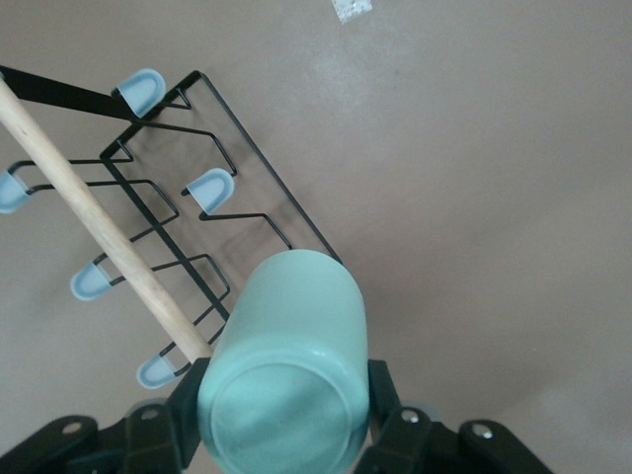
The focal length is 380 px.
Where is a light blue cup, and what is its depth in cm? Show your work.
Pixel: (283, 394)
Edge pixels: (210, 361), (366, 361)
Size in pixels = 366 - 210 = 156 px
Real size ≈ 5.0 cm
Depth = focal length * real size / size in pixels = 380 * 5.0 / 156 = 12.2 cm
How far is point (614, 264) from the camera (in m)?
0.345
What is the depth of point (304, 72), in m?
0.343
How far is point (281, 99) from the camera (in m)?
0.350
